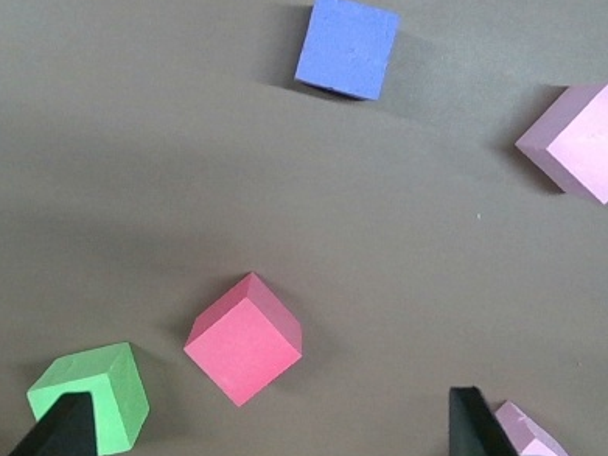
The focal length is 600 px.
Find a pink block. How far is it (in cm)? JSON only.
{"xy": [244, 338], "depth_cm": 42.2}
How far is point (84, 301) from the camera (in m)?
0.47
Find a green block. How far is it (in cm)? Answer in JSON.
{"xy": [103, 372], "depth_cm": 42.5}
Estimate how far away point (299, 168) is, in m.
0.47
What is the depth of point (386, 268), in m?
0.48
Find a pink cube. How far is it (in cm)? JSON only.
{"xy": [532, 442], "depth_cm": 43.8}
